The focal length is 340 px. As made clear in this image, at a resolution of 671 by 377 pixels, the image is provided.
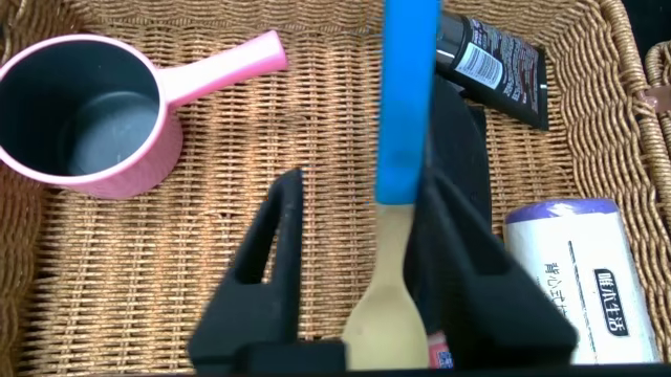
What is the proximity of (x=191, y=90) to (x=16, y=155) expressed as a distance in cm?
9.8

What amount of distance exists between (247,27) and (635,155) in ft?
0.929

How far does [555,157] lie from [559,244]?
102 mm

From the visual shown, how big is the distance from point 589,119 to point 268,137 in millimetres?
232

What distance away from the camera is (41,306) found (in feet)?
0.675

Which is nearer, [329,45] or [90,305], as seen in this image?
[90,305]

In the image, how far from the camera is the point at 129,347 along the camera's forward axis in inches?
8.08

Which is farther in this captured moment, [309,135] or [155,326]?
[309,135]

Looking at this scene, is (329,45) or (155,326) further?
(329,45)

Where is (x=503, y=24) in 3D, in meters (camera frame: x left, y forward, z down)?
(-0.135, 0.258, -0.125)

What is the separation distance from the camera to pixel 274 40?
19.0 cm

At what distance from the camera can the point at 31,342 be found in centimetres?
20.0

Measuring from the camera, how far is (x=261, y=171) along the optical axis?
0.788ft

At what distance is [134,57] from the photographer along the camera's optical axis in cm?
19.3

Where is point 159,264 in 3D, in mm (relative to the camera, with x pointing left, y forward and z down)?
(110, 219, 50)

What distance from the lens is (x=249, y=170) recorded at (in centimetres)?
24.0

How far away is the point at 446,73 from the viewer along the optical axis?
9.32 inches
